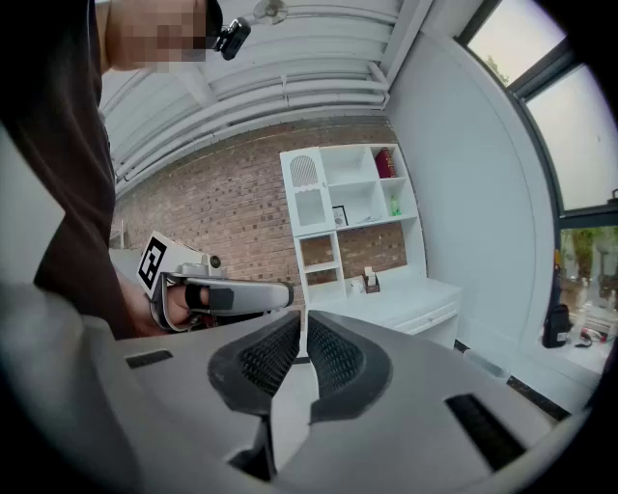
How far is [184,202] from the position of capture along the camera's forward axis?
1.348m

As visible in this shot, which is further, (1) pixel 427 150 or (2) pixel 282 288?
(1) pixel 427 150

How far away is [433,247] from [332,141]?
1.485 meters

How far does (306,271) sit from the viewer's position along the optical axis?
1.066 metres

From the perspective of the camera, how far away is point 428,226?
1215 mm

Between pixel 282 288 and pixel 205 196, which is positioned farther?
pixel 205 196

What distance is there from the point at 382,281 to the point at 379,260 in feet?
0.718

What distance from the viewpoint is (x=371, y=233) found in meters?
1.303

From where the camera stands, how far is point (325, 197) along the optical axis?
38.97 inches

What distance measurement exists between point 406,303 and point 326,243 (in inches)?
31.08

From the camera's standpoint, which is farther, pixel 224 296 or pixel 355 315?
pixel 355 315

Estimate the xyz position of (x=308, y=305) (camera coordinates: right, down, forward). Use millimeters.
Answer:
(13, 452, 1001)

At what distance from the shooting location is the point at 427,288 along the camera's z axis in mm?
826

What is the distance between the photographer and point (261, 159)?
4.367 ft

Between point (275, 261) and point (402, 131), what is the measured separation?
1.923m

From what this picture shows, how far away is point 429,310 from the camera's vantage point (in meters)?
0.638

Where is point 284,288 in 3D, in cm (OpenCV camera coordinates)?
(-2.2, 4.4, 13.8)
